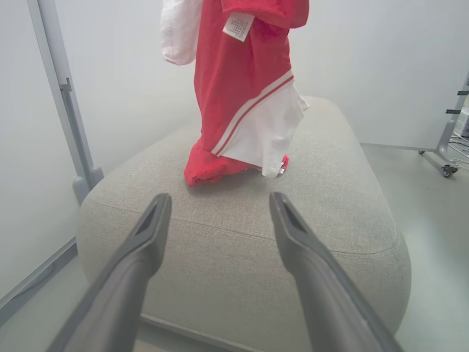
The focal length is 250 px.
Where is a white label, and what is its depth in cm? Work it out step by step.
Position in the image: (238, 22)
Edges: (227, 19), (249, 29)
Size in the image = √((249 - 227)² + (29 - 19)²) = 24 px
Real size ≈ 2.4 cm
Depth = focal length × real size / size in the image = 250 × 2.4 / 24 = 25.0 cm
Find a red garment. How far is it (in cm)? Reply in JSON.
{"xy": [243, 69], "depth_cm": 28.7}
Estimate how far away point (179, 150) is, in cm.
51.4
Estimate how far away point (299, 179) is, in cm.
40.2
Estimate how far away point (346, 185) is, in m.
0.393
